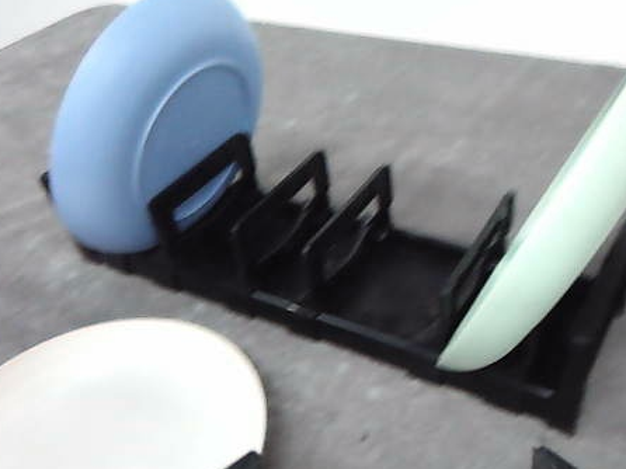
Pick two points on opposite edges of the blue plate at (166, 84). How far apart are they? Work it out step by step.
Real size ~ 17.4 cm
Edges: (61, 218), (237, 10)
Size in the image = sqrt((237 - 61)**2 + (218 - 10)**2) = 272 px
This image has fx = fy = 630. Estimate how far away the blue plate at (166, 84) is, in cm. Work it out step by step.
Depth = focal length * real size / size in the image = 630 * 17.4 / 272 = 40.3 cm
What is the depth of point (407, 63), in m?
0.71
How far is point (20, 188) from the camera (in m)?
0.59
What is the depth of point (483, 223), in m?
0.50
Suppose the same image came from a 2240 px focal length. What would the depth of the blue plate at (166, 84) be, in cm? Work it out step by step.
Depth = focal length * real size / size in the image = 2240 * 17.4 / 272 = 143.3 cm
